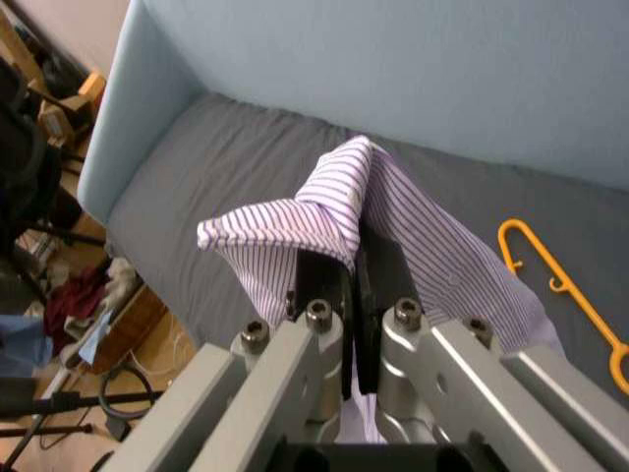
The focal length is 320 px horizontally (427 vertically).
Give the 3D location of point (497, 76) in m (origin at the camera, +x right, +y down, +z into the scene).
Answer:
(0.352, -0.228, 0.600)

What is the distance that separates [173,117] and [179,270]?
685 mm

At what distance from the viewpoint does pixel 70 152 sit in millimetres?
2531

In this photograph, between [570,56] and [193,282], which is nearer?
[570,56]

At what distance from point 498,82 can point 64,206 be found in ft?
7.500

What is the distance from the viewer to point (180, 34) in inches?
48.57

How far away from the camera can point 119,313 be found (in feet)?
4.535

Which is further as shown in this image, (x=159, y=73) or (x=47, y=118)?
(x=47, y=118)

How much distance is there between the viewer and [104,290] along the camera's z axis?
1.410m

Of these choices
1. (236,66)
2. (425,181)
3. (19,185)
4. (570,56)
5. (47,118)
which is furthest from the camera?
(47,118)

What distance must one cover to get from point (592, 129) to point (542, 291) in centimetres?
23.7

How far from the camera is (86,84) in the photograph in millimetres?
2937

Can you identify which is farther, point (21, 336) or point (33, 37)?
point (33, 37)

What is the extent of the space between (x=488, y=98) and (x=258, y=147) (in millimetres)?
639

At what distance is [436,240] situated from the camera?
13.4cm

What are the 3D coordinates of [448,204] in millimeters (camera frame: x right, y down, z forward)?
(296, -54, 688)

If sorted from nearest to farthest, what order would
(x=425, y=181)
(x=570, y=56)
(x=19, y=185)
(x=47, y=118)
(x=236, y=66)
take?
(x=570, y=56) < (x=425, y=181) < (x=236, y=66) < (x=19, y=185) < (x=47, y=118)

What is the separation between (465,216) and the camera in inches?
25.79

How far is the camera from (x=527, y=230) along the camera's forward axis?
0.568 metres

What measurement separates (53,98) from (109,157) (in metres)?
2.152

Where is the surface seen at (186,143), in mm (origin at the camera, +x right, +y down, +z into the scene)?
(-471, -269, 1214)

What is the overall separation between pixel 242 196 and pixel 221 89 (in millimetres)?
543

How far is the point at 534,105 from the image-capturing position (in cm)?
59.0
